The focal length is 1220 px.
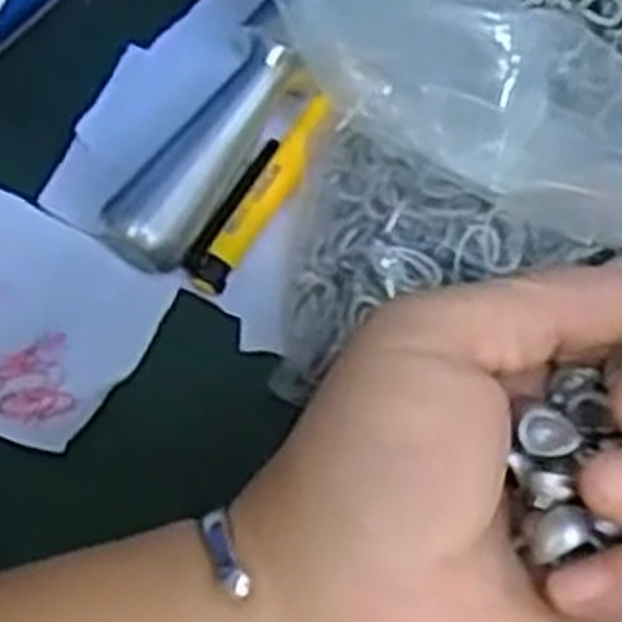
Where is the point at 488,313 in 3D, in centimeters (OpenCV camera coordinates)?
(3.4, 0.1, 23.9)

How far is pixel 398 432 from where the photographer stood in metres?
0.219

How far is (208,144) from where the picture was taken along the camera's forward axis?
28.8 centimetres

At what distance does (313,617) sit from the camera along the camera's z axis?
0.213 metres

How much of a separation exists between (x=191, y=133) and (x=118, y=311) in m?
0.046

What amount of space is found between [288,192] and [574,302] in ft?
0.276

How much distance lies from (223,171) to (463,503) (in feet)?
0.351

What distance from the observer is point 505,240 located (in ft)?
0.940

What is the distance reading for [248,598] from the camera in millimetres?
214

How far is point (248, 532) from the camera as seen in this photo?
0.730 feet

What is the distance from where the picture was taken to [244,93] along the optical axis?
293 millimetres

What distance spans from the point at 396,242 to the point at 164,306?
0.188 ft

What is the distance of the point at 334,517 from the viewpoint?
0.217 m

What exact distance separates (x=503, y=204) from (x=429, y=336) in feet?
0.200

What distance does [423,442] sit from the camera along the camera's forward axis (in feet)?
0.716

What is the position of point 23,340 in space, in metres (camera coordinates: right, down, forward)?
(-0.069, 0.007, 0.291)

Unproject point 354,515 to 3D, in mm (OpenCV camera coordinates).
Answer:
(8, 36, 216)

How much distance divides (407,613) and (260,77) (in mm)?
138
